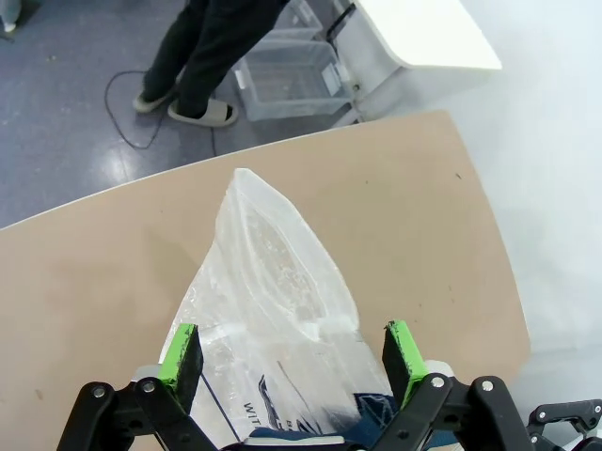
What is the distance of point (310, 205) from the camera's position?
45.4 cm

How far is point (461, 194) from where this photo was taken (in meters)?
0.597

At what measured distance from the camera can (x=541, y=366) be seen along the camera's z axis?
121.2 cm

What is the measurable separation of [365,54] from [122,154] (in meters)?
1.108

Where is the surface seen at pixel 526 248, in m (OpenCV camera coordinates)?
(0.839, 0.020, 1.123)

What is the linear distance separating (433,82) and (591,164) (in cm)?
66.9

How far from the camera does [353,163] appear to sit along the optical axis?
0.498m

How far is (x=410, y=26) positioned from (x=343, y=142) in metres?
0.367

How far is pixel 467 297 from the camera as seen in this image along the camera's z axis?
21.92 inches

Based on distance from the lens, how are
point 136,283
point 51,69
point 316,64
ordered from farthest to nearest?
point 316,64 > point 51,69 > point 136,283

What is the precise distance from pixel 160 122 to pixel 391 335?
135.3 cm

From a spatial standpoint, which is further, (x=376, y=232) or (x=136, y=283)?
(x=376, y=232)

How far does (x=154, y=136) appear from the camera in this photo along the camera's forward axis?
1.195 m

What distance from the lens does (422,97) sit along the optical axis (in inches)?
48.10

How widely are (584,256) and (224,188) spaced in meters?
1.215

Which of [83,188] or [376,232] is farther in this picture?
[83,188]

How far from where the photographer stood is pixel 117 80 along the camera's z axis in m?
1.153

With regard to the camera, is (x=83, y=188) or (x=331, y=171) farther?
(x=83, y=188)

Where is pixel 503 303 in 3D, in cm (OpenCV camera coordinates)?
(39.9, 12.4, 60.8)

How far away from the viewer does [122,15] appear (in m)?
1.211

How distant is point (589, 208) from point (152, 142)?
160.9 cm

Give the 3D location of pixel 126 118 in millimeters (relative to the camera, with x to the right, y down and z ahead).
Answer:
(-714, -491, 1148)

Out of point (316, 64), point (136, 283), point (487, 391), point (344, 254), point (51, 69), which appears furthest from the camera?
point (316, 64)
